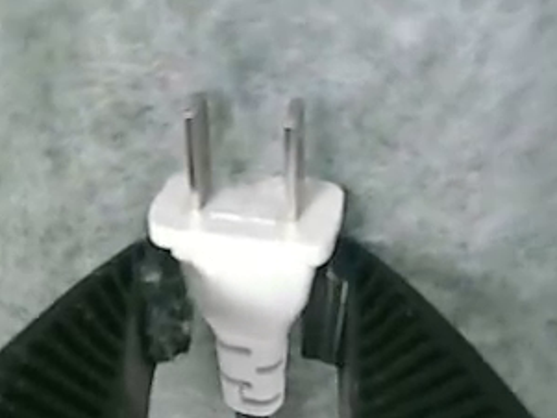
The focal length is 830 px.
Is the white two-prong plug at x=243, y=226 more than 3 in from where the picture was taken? Yes.
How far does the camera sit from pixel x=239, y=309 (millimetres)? 113 mm.
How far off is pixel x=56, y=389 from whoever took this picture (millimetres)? 95 mm.
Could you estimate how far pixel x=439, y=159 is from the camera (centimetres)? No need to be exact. 11 cm.
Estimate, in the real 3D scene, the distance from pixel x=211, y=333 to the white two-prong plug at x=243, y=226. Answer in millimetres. 27 mm.
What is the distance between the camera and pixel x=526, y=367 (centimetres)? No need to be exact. 12 cm.
